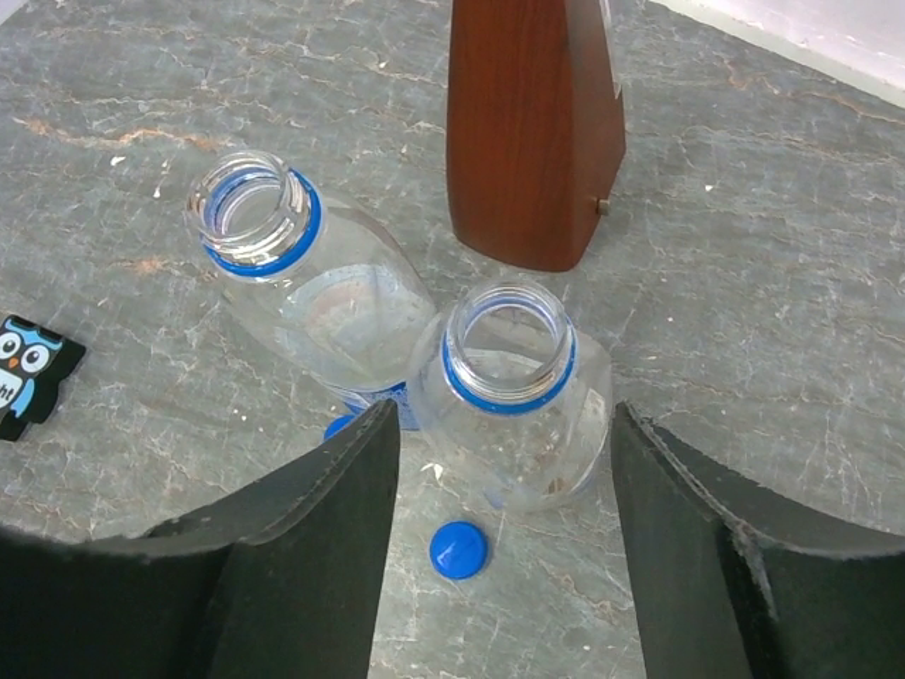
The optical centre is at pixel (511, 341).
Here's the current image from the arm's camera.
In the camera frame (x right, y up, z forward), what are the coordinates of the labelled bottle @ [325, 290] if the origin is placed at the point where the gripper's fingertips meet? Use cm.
(-5.0, 3.1, 2.0)
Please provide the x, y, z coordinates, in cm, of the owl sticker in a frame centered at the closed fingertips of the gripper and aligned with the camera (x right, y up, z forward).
(-30.4, -0.7, 21.9)
